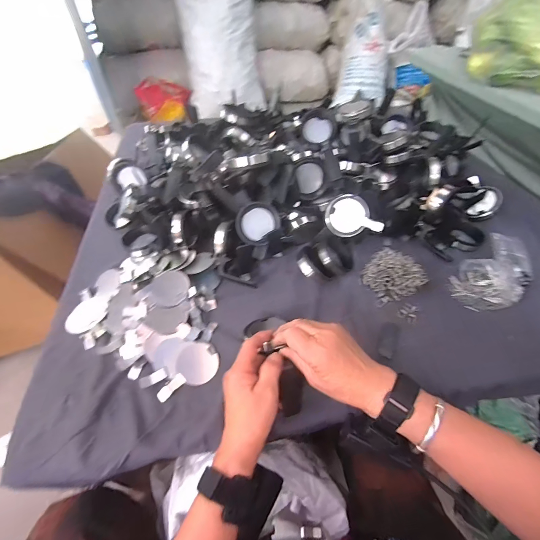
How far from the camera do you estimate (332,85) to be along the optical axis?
7.424 feet

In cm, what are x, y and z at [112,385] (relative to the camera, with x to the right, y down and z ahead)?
(-20.7, 15.2, 38.2)

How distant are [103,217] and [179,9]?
5.895ft

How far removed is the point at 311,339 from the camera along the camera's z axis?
1.012 feet

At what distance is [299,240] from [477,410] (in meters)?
0.58

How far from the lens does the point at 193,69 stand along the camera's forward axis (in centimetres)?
183.8

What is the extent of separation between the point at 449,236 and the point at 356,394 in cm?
39.8

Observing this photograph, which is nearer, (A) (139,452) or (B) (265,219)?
(A) (139,452)

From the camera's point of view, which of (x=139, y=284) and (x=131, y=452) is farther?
(x=139, y=284)

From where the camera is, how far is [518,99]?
0.58 metres

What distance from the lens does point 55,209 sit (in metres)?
0.72

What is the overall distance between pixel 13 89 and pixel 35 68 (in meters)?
0.21

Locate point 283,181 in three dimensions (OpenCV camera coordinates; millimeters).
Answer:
(23, -153, 501)

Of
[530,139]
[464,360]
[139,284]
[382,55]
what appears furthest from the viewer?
[382,55]

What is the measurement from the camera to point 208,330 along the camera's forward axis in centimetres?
43.4

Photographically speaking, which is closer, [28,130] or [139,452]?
[139,452]

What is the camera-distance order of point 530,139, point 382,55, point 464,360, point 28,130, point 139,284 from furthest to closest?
1. point 382,55
2. point 28,130
3. point 530,139
4. point 139,284
5. point 464,360

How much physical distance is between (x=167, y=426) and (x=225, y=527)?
129mm

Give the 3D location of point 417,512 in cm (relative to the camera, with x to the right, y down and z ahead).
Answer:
(19.3, 31.7, 37.9)

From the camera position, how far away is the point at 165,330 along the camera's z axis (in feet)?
1.38

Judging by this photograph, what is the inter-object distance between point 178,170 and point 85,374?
1.167ft

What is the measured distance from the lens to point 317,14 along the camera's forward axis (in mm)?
2020

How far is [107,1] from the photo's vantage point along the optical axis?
1798 mm
